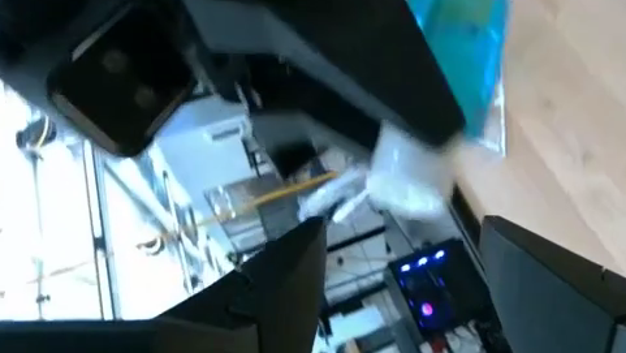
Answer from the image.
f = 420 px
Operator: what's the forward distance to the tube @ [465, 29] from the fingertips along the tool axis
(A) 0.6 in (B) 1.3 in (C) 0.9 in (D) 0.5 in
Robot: B
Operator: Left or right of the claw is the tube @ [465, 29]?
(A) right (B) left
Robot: A
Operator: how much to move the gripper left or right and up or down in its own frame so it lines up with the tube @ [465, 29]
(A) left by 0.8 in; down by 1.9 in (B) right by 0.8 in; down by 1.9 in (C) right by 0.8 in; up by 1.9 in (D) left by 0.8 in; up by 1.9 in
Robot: C
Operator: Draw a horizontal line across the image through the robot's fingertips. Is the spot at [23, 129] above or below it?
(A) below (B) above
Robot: B
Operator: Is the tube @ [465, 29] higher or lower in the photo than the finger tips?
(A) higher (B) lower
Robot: A
